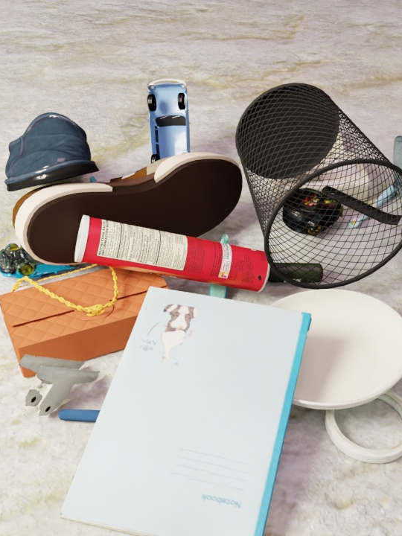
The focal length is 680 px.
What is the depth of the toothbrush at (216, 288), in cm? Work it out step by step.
Edge pixels: (226, 233), (217, 297)
True span across the line of sight ≈ 8.0 cm
Apparent span = sqrt((226 - 217)^2 + (297 - 233)^2) = 65 px
Distance from the camera = focal length * true span / apparent span = 680 * 8.0 / 65 = 83.7 cm
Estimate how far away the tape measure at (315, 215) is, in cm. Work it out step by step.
Edge pixels: (282, 211), (342, 211)
True span across the line of sight ≈ 8.3 cm
Apparent span = 342 - 282 = 60 px
Distance from the camera = focal length * true span / apparent span = 680 * 8.3 / 60 = 94.1 cm
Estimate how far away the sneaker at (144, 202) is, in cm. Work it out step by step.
Edge pixels: (14, 231), (241, 182)
True span across the line of sight ≈ 29.0 cm
Apparent span = sqrt((241 - 14)^2 + (231 - 182)^2) = 232 px
Distance from the camera = focal length * true span / apparent span = 680 * 29.0 / 232 = 85.0 cm
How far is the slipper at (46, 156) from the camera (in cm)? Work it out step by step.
Edge pixels: (5, 168), (89, 146)
True span across the line of sight ≈ 10.9 cm
Apparent span = sqrt((89 - 5)^2 + (168 - 146)^2) = 87 px
Distance from the camera = focal length * true span / apparent span = 680 * 10.9 / 87 = 85.2 cm
